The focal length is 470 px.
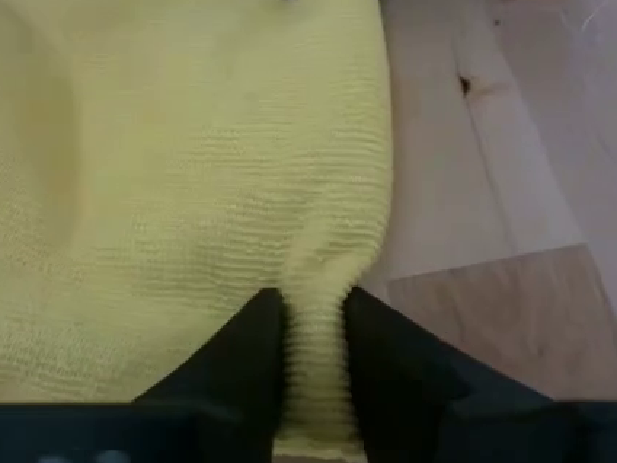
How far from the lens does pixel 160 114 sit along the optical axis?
129 mm

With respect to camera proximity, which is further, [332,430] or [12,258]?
[12,258]

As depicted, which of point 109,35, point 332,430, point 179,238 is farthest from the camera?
point 109,35

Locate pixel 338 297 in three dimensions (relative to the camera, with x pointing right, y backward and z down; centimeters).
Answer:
(0.6, -9.9, 1.4)

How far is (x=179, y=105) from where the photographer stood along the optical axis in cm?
12.9

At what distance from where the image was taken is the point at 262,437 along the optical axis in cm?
6.9

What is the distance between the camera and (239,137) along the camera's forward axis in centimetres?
12.2

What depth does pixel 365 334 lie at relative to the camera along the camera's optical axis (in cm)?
8.6

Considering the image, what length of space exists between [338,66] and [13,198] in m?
0.094

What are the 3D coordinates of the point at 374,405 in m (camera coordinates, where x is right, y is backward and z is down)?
(0.011, -0.082, 0.030)

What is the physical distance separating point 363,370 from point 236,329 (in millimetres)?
24

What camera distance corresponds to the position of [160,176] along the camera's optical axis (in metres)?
0.122

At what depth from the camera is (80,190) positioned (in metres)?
0.124

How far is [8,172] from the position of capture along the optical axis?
122mm

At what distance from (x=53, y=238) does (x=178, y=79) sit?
56 mm

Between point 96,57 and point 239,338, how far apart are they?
0.106m

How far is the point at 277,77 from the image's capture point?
0.126 meters

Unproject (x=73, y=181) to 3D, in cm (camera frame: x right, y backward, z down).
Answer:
(-6.6, -12.5, -1.4)

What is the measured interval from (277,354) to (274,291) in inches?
0.77

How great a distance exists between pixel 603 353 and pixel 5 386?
0.128 meters

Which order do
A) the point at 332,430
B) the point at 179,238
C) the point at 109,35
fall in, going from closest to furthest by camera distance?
1. the point at 332,430
2. the point at 179,238
3. the point at 109,35

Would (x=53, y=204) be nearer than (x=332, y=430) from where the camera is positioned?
No
